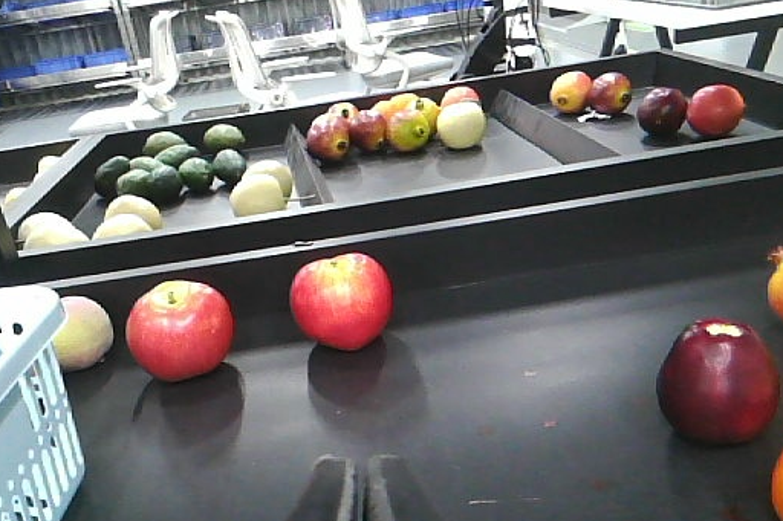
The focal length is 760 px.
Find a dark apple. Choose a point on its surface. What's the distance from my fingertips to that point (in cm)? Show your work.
Where the fingertips would meet: pixel (357, 514), depth ≈ 12.0 cm
Dark apple: pixel (718, 385), depth ≈ 50.3 cm
Forward = object depth − fingertip depth = 50.3 − 12.0 = 38.3 cm
Right of the fingertips ≈ 23.9 cm
Down from the fingertips ≈ 1.0 cm
Total distance = √(forward² + right² + down²) = √(38.3² + 23.9² + 1.0²) = 45.2 cm
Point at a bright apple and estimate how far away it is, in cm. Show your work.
Pixel: (181, 324)
Opposite edges: (129, 346), (231, 312)
Apparent span = √((231 − 129)² + (346 − 312)²) = 108 px
Actual span ≈ 9.8 cm
Depth = focal length × actual span / apparent span = 760 × 9.8 / 108 = 69.0 cm
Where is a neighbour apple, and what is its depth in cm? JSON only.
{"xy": [718, 107], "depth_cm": 117.0}
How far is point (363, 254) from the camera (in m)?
0.821
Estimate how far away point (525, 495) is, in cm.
51.7
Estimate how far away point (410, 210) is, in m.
0.927
